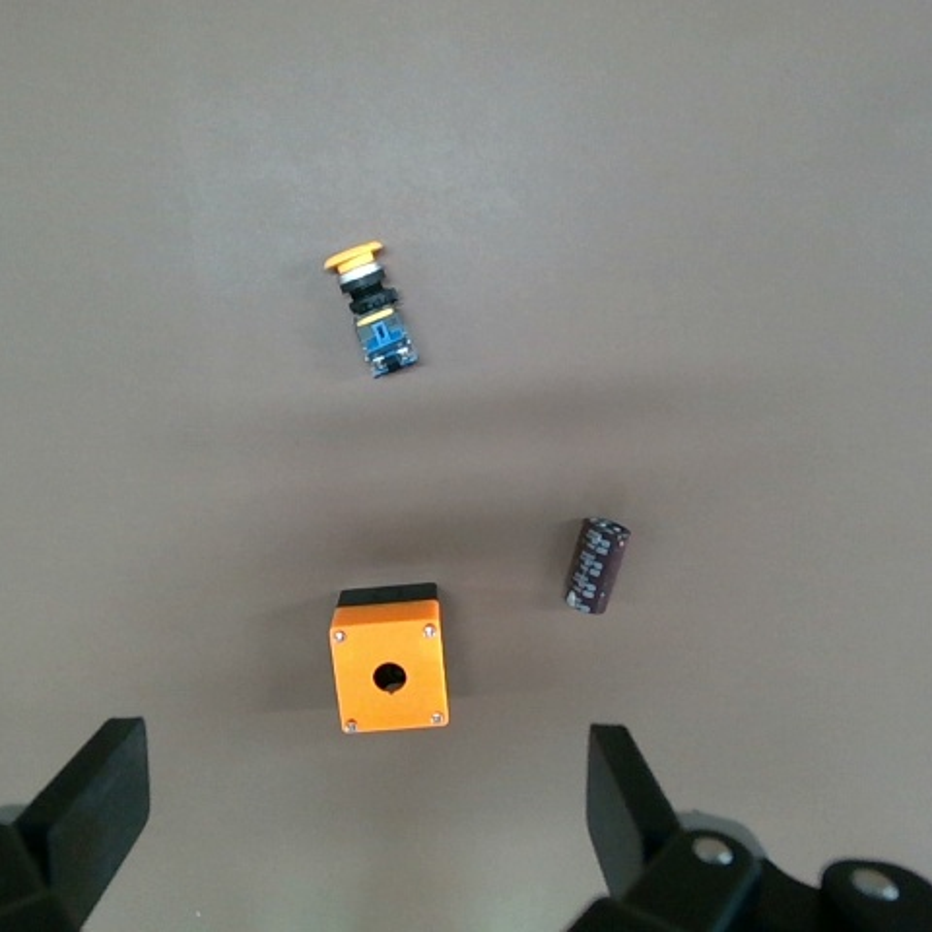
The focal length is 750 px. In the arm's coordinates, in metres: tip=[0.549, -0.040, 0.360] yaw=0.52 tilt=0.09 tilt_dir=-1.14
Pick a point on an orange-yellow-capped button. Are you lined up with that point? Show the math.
Orange-yellow-capped button: pixel (375, 311)
Where the gripper would land: (407, 446)
Offset right in the image ≈ -0.017 m
Offset up in the image ≈ 0.091 m
Image right, in the arm's axes = (cos(yaw), sin(yaw)) = (cos(0.52), sin(0.52)) = (0.868, 0.497)
Image up, in the arm's axes = (-sin(yaw), cos(yaw)) = (-0.497, 0.868)
Move = offset right · image right + offset up · image up = -0.017 · (0.868, 0.497) + 0.091 · (-0.497, 0.868) = (-0.060, 0.071) m
Target = tip + move = (0.549, -0.040) + (-0.060, 0.071) = (0.489, 0.031) m
Distance to move = √((-0.060)² + 0.071²) = 0.093 m
Lined up (within 0.02 m)? 0.093 ≥ 0.02, so no
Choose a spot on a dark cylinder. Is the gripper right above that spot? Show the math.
Dark cylinder: pixel (597, 564)
Where the gripper would land: (407, 446)
Offset right in the image ≈ 0.129 m
Offset up in the image ≈ -0.079 m
Image right, in the arm's axes = (cos(yaw), sin(yaw)) = (cos(0.52), sin(0.52)) = (0.868, 0.497)
Image up, in the arm's axes = (-sin(yaw), cos(yaw)) = (-0.497, 0.868)
Move = offset right · image right + offset up · image up = 0.129 · (0.868, 0.497) + (-0.079) · (-0.497, 0.868) = (0.151, -0.004) m
Target = tip + move = (0.549, -0.040) + (0.151, -0.004) = (0.700, -0.044) m
Distance to move = √(0.151² + (-0.004)²) = 0.151 m
Lined up (within 0.02 m)? 0.151 ≥ 0.02, so no
